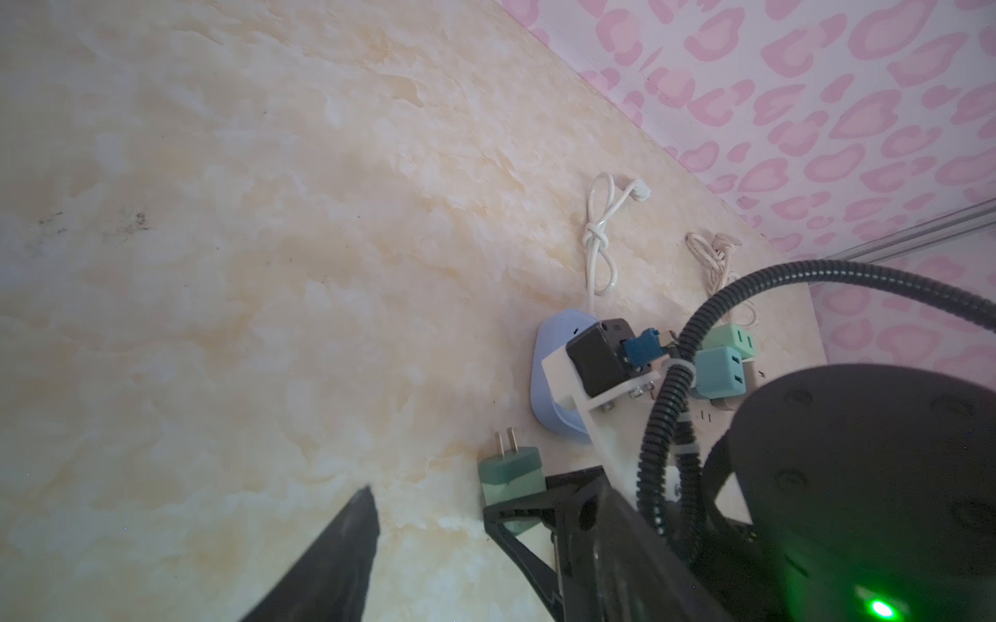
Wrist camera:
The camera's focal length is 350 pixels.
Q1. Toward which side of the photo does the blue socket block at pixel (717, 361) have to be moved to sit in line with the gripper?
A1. Left

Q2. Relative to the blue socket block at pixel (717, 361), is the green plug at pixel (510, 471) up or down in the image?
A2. Down

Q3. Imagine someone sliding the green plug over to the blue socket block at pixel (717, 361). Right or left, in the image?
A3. Right

